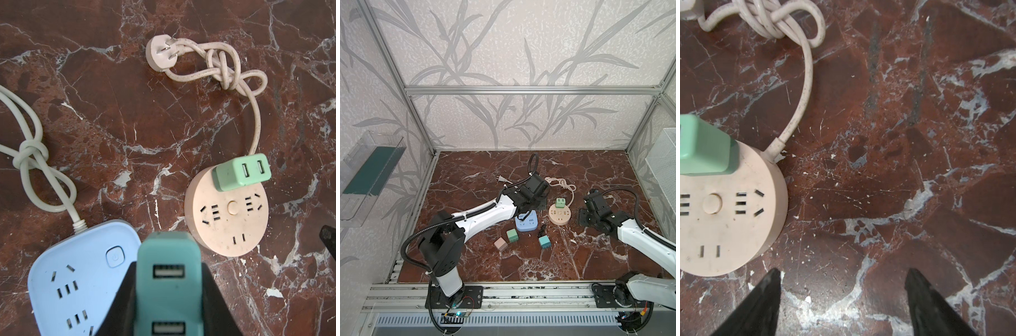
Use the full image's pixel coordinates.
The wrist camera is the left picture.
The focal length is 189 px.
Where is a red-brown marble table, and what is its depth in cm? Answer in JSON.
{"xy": [109, 116], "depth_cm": 22.3}
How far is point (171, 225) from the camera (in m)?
0.226
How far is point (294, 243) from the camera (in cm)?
27.2
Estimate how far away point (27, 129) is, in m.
0.187
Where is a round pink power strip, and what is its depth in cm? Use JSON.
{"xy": [225, 215], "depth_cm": 21.6}
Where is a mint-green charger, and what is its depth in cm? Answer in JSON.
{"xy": [240, 174], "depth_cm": 17.4}
